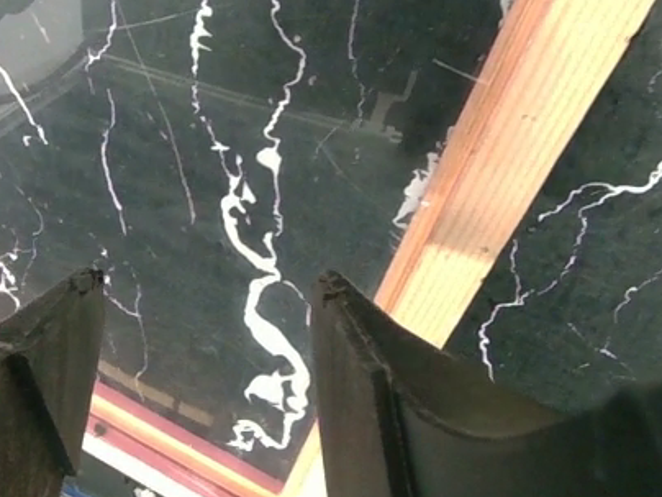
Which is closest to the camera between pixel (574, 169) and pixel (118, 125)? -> Pixel (574, 169).
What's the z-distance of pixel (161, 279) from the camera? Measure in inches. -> Maybe 9 inches.
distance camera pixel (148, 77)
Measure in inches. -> The depth is 7 inches.
